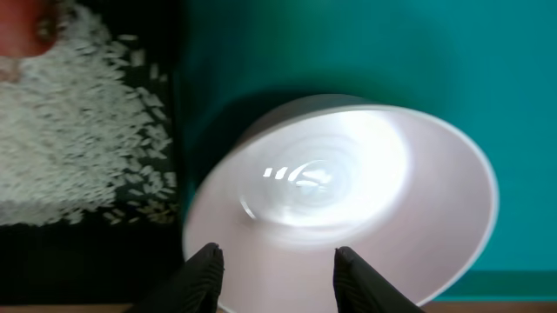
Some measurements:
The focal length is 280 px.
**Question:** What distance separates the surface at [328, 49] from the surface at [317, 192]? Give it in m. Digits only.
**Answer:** 0.074

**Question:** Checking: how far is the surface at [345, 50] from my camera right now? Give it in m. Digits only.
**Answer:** 0.118

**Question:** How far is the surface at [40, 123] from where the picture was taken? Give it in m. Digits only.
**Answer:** 0.127

